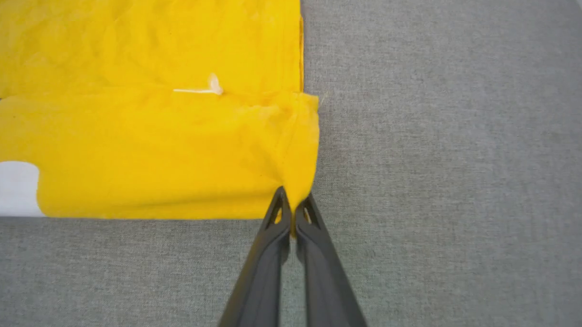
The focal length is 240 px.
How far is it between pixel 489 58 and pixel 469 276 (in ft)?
0.57

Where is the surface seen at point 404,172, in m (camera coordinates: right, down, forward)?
(0.074, 0.006, 0.153)

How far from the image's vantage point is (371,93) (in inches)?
6.65

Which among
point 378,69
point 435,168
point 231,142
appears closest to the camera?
point 231,142

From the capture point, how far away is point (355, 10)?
0.20 metres

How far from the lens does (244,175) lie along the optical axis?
0.13 meters

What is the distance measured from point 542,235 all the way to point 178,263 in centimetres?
23.7

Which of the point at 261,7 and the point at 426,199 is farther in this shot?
the point at 261,7

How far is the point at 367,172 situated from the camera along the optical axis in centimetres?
15.2

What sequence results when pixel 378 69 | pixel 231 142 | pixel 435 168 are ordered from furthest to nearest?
pixel 378 69
pixel 435 168
pixel 231 142

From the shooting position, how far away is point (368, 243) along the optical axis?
0.14m

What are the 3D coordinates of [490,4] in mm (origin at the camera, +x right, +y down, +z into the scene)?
(191, -153, 213)

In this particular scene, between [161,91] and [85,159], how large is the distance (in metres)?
0.06

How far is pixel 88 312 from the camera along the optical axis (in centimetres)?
13.3

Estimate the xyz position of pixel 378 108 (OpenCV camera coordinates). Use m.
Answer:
(0.062, -0.039, 0.165)

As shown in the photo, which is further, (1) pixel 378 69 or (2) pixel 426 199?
(1) pixel 378 69

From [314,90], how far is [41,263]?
0.20m

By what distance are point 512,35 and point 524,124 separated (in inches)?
3.73

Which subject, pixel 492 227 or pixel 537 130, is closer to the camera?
pixel 492 227

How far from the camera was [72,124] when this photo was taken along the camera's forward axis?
141 millimetres

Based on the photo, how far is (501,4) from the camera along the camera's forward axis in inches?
8.46

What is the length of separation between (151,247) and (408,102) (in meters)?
0.19

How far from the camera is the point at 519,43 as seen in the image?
0.650 feet
